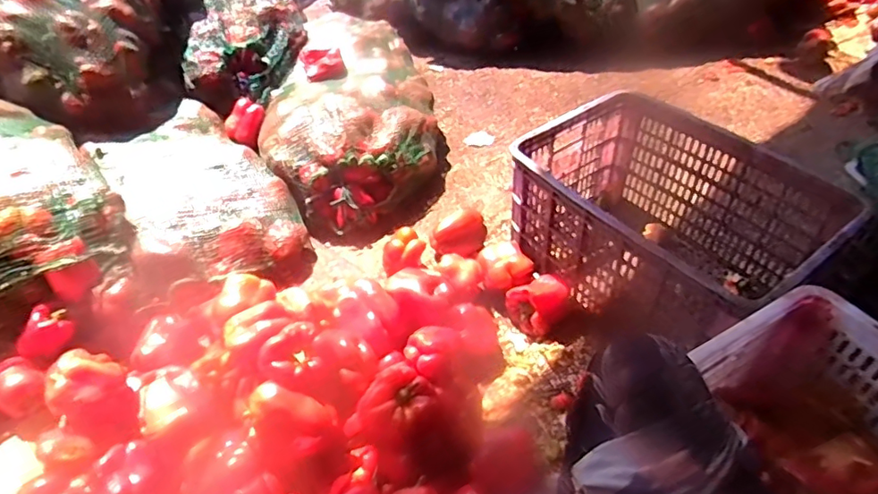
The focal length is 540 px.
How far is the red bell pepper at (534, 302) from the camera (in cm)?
106.8
